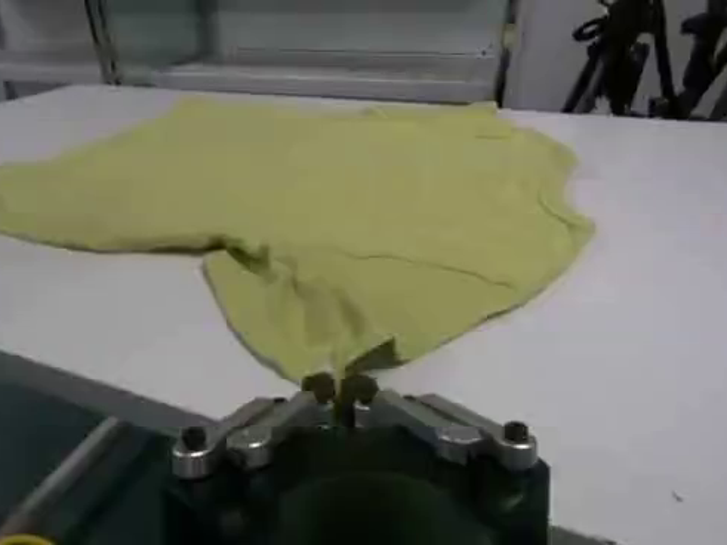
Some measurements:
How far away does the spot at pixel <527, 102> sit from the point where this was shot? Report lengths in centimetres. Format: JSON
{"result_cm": 147.7}
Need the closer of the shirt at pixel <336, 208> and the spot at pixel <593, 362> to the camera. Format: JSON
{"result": "spot at pixel <593, 362>"}
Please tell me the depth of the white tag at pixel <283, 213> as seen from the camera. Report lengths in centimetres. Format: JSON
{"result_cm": null}
